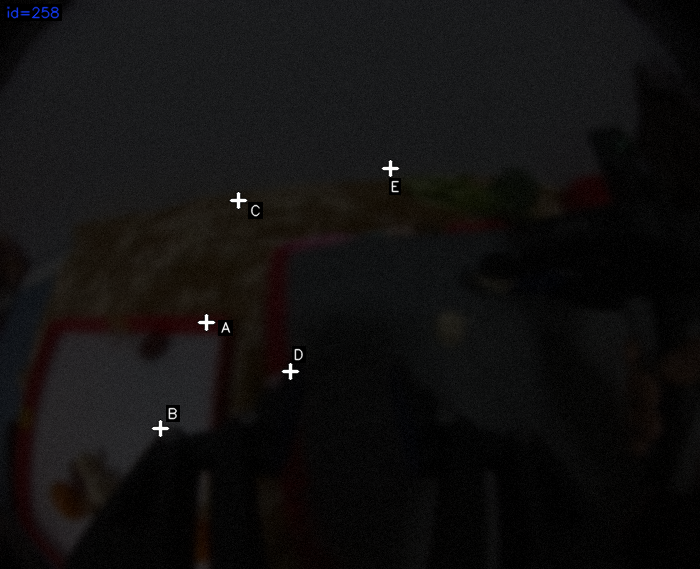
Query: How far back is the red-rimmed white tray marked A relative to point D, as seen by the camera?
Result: About 6.9 cm.
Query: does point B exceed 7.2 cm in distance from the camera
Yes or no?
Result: Yes.
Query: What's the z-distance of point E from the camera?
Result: About 34.6 cm.
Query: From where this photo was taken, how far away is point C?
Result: About 30.8 cm.
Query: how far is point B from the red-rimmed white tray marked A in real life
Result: About 9.0 cm.
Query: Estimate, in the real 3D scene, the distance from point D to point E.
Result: About 32.6 cm.
